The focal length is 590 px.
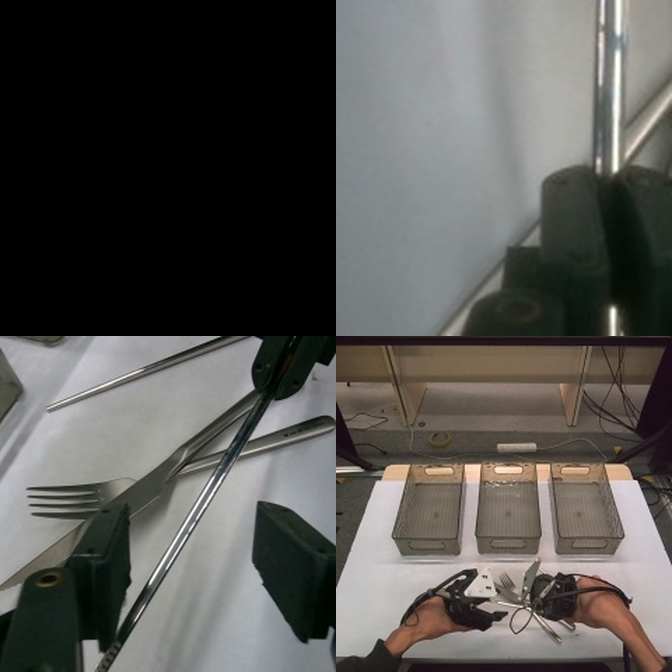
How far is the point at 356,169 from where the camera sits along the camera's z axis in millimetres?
162

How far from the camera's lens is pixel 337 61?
0.525ft

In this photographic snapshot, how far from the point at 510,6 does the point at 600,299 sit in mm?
108

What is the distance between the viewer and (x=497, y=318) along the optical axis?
0.064m

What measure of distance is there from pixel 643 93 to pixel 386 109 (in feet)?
0.229

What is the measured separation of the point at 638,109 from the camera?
0.160 meters

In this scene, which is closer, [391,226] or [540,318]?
[540,318]

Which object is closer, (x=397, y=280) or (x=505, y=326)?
(x=505, y=326)

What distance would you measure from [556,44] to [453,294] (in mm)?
74

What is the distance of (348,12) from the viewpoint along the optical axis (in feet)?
0.522

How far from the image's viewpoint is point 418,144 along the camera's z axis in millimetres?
161

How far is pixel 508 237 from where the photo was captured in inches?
6.42

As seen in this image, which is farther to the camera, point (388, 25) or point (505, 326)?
point (388, 25)

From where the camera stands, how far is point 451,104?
6.32 inches

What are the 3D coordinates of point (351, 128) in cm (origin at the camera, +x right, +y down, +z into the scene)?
(-4.0, -1.0, 16.1)

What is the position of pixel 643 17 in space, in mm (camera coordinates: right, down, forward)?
(38, -41, 159)

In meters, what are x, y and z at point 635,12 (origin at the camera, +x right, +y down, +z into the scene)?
(0.036, -0.043, 0.159)

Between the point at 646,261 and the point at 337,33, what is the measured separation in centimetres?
11.6

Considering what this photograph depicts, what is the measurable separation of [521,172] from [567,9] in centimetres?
4.6

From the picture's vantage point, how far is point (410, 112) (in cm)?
16.1
